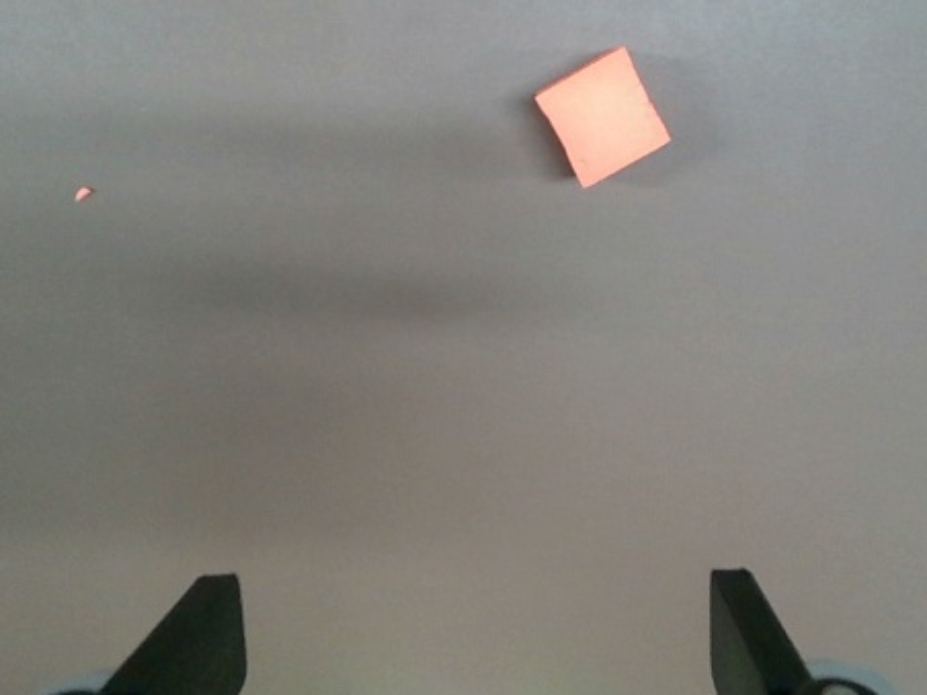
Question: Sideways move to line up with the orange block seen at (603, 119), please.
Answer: right 2.4 inches

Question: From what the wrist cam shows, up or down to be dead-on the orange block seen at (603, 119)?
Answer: up

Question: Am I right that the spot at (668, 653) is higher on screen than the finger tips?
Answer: no

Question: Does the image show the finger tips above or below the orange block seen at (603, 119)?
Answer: below

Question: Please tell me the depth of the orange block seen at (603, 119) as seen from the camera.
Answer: 19.6 inches

